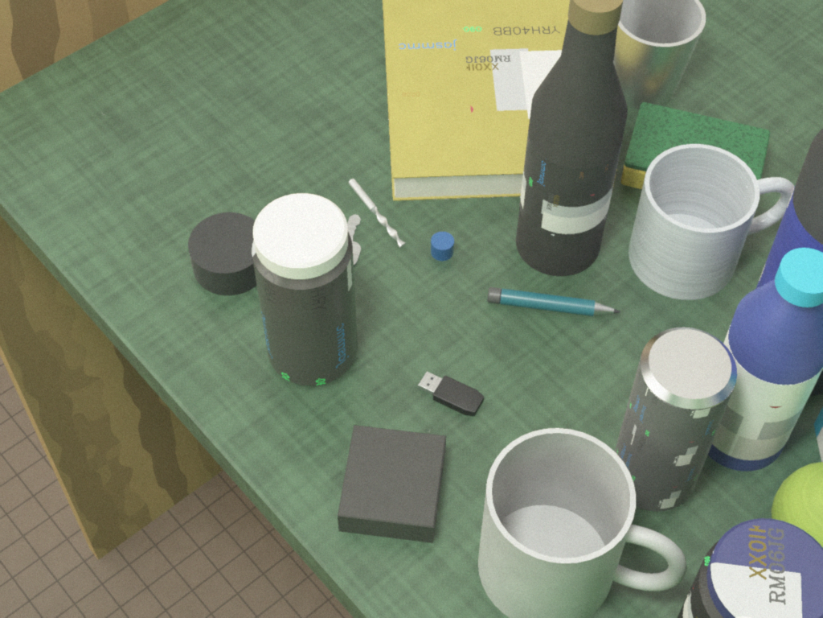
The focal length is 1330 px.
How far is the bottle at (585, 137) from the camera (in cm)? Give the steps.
True span ≈ 5.8 cm
Edge pixels: (528, 130), (621, 142)
Apparent span = √((621 − 528)² + (142 − 130)²) = 94 px
Distance from the camera = focal length × true span ÷ apparent span = 1330 × 5.8 ÷ 94 = 82.1 cm
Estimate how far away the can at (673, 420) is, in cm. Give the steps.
True span ≈ 5.1 cm
Edge pixels: (628, 402), (714, 436)
Apparent span = √((714 − 628)² + (436 − 402)²) = 92 px
Distance from the camera = focal length × true span ÷ apparent span = 1330 × 5.1 ÷ 92 = 73.7 cm
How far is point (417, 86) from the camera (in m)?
0.99
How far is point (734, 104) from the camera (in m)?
1.02
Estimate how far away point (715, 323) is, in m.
0.91
